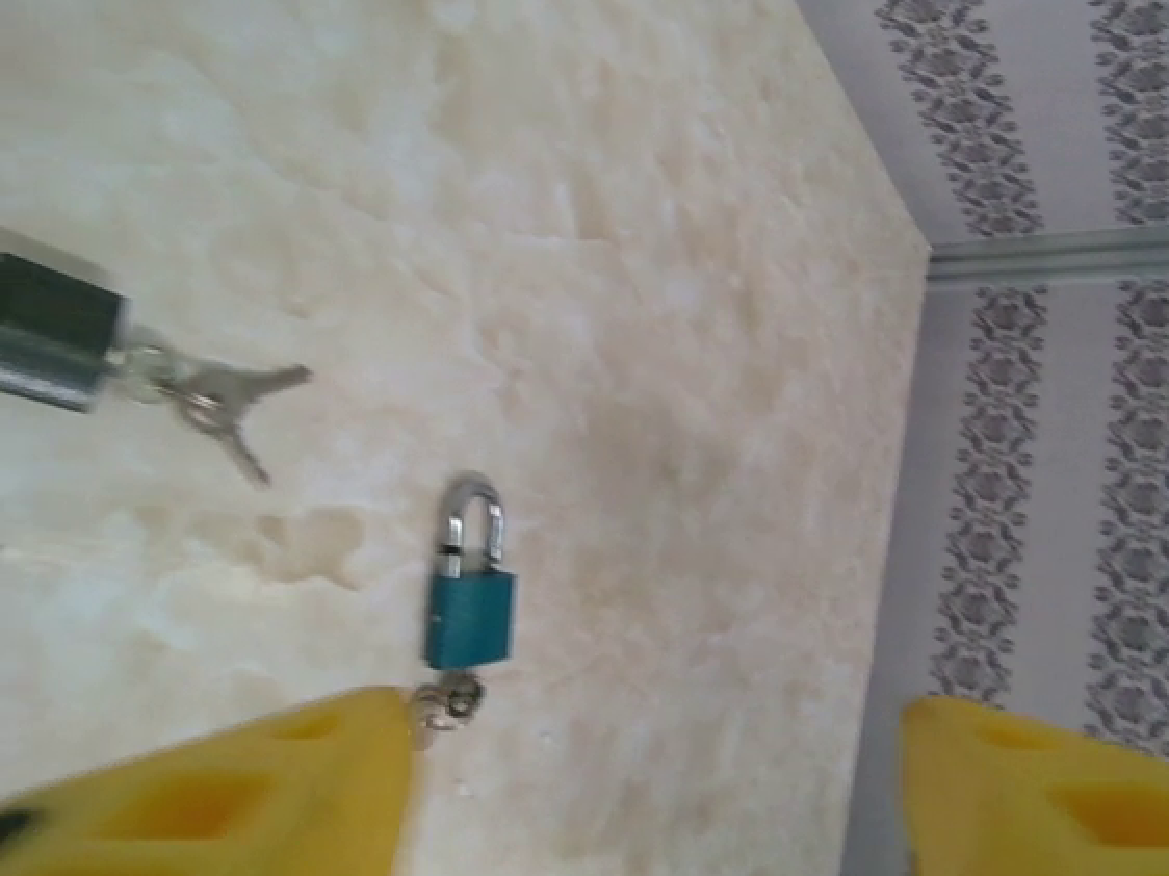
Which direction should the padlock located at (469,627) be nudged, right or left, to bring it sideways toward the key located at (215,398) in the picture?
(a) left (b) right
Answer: a
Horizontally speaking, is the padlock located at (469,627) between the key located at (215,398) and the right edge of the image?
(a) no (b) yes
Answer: b
